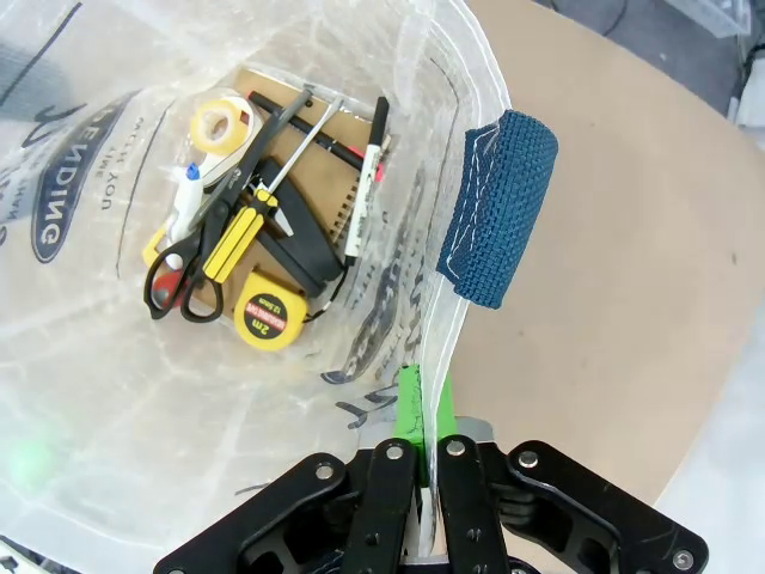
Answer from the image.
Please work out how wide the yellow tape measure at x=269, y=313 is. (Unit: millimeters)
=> 48 mm
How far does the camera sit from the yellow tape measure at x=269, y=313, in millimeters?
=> 290 mm
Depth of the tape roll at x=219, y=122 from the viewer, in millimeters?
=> 266 mm
